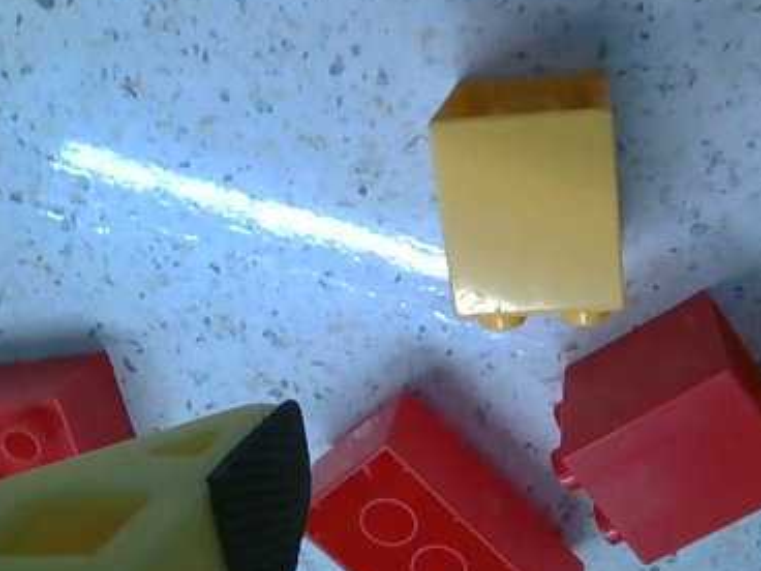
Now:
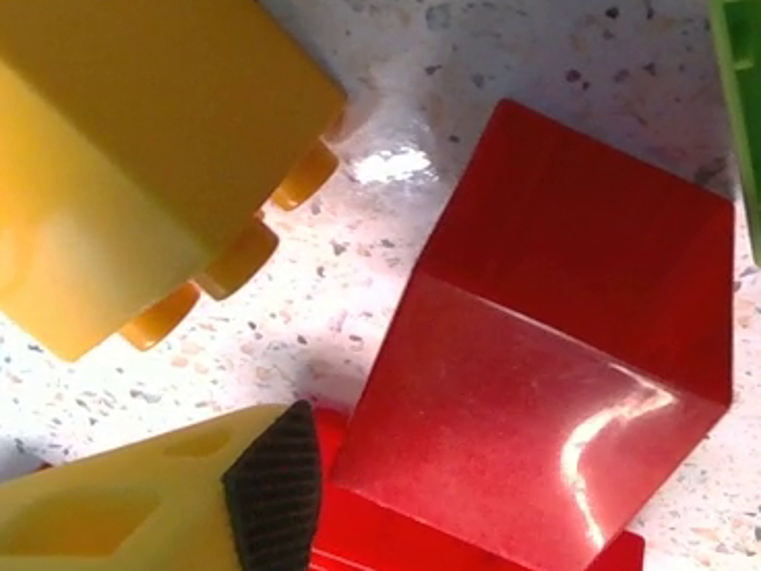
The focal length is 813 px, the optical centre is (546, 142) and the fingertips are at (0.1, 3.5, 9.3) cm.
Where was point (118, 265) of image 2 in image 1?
[554, 288]
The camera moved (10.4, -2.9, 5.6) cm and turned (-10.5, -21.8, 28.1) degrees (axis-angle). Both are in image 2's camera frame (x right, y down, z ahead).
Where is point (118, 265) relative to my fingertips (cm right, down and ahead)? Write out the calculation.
Same point in image 1: (554, 288)
Lens distortion: small
Without the rotation = (554, 288) rotated by (10.5, 21.8, -28.1) degrees = (904, 46)
Shift in x = 904 − 118 = 786 px
Pixels from centre = 904 − 546 = 358 px
Depth = (focal length × move right − pixels from centre × move ahead) ÷ shift = (813 × 10.4 − 358 × 5.6) ÷ 786 = (8455.2 − 2004.8) ÷ 786 = 6450.4 ÷ 786 = 8.2 cm
Right of the camera = (x − centre x) × depth ÷ focal length = (118 − 546) × 8.2 ÷ 813 = -4.3 cm
Down from the camera = (y − centre y) × depth ÷ focal length = (265 − 142) × 8.2 ÷ 813 = 1.2 cm
Offset = (right, down, depth) − fingertips = (-4.3, 1.2, 8.2) − (0.1, 3.5, 9.3) = (-4.4, -2.3, -1.1) cm
Between the fingers? no
